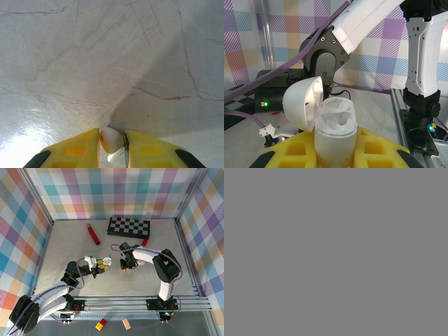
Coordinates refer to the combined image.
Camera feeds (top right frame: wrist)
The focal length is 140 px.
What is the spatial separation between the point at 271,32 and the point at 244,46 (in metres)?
0.181

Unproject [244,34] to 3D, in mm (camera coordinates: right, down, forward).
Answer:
(-449, -249, 681)

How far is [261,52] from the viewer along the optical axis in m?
0.805

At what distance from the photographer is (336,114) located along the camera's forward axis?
0.069 meters

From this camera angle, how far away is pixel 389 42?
26.03 inches

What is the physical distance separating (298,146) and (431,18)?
322 millimetres

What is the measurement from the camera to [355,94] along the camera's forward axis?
25.64 inches

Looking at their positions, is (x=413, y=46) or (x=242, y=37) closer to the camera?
(x=413, y=46)

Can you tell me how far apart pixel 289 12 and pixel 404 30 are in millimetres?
589

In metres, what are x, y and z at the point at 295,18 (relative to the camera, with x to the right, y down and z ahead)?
(-0.211, -0.357, 0.741)

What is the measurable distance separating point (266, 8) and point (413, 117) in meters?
0.870

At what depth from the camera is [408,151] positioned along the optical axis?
0.061 meters

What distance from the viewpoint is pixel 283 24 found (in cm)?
77.2

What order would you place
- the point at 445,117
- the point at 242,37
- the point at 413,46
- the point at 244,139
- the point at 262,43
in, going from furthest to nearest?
the point at 262,43 → the point at 242,37 → the point at 445,117 → the point at 244,139 → the point at 413,46

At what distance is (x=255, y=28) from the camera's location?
74.3cm

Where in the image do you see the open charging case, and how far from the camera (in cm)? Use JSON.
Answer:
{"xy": [336, 136], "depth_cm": 5.6}

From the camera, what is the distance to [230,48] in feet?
2.049

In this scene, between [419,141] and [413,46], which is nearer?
[413,46]
